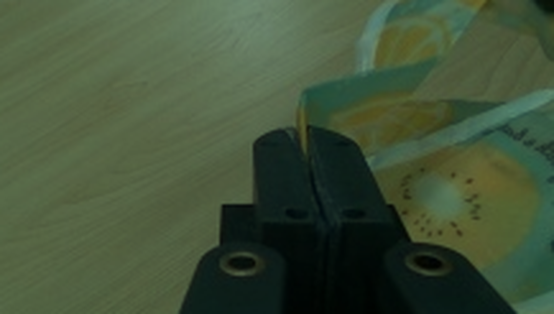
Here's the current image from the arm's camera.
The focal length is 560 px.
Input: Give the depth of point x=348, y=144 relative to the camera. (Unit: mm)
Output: 108
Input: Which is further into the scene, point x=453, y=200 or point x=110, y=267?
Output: point x=110, y=267
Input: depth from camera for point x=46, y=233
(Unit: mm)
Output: 292
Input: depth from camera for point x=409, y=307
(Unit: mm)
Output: 65
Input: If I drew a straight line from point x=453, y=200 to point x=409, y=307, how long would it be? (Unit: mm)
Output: 84
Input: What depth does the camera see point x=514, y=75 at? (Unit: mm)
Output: 336
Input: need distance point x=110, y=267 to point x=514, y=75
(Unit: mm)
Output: 255
